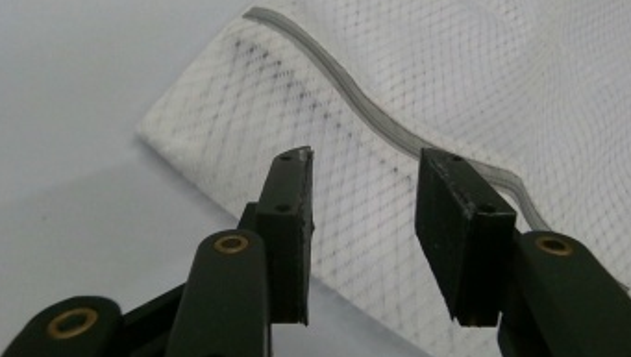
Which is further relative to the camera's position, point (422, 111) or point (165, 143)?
point (422, 111)

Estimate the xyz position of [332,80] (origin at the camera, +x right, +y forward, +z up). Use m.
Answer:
(0.008, 0.190, 0.046)

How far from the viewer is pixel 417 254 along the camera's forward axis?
16.7 centimetres

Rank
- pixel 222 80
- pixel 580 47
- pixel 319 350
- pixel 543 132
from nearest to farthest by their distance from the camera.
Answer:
pixel 319 350 < pixel 222 80 < pixel 543 132 < pixel 580 47

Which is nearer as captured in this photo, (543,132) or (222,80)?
(222,80)

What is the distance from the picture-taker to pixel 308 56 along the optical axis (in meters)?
0.19

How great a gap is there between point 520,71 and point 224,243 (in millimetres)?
218

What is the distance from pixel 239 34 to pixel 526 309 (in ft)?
0.54

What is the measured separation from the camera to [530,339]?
7.2cm

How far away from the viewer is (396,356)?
14.9cm

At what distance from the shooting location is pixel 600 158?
0.718 feet

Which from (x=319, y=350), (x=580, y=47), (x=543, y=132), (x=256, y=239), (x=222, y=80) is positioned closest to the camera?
(x=256, y=239)

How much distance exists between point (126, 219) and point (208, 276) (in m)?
0.09

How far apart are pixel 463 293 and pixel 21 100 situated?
16.6 centimetres

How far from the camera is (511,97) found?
0.22m

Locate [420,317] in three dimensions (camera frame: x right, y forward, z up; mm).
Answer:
(42, 157, -55)

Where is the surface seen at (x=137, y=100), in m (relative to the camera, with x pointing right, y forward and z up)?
(-0.071, 0.162, 0.031)

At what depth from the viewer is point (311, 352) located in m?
0.14

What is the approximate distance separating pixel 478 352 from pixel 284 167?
0.12m

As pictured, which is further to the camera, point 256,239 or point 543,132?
point 543,132

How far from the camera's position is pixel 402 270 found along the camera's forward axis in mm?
163

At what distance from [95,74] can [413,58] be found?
14.9cm

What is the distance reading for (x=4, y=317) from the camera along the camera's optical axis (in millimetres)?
127
